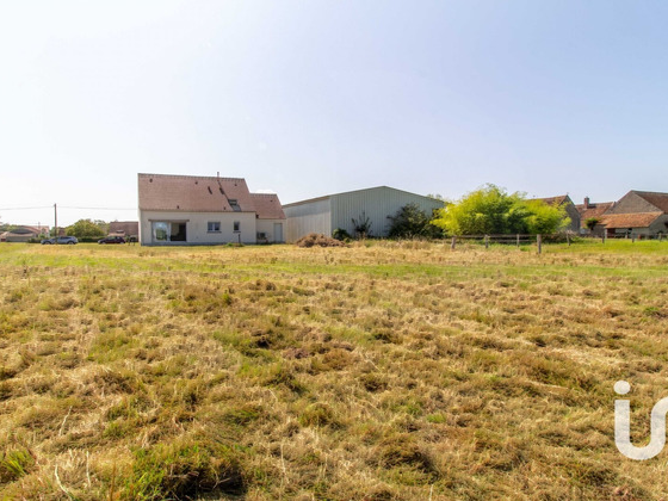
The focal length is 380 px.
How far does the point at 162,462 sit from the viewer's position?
2139 millimetres

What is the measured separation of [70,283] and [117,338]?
12.8 feet

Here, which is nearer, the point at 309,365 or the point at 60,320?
the point at 309,365

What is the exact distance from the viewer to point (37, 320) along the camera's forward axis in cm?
474

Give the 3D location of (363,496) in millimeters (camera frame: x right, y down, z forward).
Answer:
(152, 1365, 2132)

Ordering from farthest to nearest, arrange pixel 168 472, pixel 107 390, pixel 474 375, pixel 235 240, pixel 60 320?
pixel 235 240, pixel 60 320, pixel 474 375, pixel 107 390, pixel 168 472

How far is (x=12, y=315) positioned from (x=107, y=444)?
3.83 metres

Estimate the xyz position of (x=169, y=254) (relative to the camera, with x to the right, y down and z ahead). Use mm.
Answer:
(-7388, 193, 16565)

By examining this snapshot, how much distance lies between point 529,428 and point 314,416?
158 cm

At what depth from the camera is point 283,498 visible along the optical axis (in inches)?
81.6

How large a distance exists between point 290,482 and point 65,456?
1.36m

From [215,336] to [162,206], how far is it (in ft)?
91.1

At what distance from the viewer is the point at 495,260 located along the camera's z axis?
14372 mm

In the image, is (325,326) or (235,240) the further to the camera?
(235,240)

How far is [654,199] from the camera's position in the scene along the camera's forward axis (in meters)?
55.5

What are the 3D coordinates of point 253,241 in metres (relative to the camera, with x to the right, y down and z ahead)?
(-7.08, -0.76, 32.56)

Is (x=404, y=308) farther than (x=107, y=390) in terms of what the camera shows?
Yes

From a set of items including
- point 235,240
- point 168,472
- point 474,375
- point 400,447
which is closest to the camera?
point 168,472

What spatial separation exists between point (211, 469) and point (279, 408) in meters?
0.86

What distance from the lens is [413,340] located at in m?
4.78

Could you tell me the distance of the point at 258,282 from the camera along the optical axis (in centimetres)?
791

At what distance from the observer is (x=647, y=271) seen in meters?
11.3

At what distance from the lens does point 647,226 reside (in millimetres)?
49981
